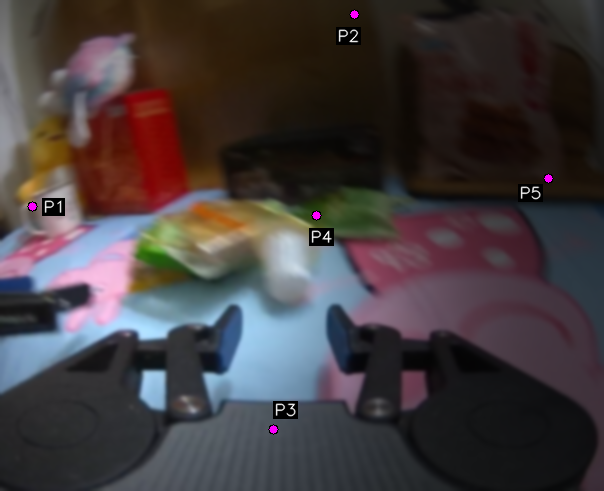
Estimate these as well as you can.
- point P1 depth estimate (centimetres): 41
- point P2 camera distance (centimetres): 37
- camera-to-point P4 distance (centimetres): 34
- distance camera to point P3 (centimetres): 5
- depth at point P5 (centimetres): 34
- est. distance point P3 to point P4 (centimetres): 29
